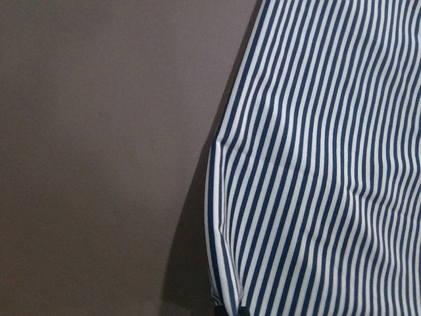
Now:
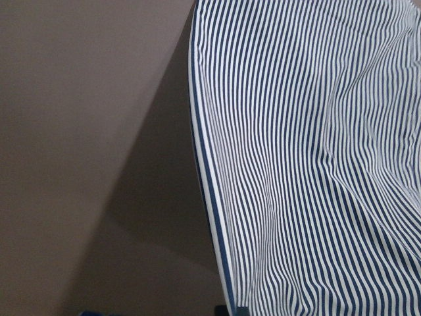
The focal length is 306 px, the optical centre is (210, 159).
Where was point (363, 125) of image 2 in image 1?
out of view
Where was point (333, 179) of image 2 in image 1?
out of view
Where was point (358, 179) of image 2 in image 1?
out of view
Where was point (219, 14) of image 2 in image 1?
out of view
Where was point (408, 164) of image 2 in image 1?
out of view
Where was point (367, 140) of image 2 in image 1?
out of view
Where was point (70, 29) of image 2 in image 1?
out of view
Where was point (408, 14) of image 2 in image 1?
out of view
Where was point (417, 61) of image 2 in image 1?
out of view
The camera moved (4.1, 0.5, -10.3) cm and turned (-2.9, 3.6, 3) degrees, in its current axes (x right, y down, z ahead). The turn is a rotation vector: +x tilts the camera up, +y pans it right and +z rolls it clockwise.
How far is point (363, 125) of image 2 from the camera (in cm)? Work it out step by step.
In image 1: out of view, so can't triangulate
Estimated depth ≈ 34.6 cm
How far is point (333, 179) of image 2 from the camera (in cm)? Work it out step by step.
In image 1: out of view, so can't triangulate
Estimated depth ≈ 32.0 cm
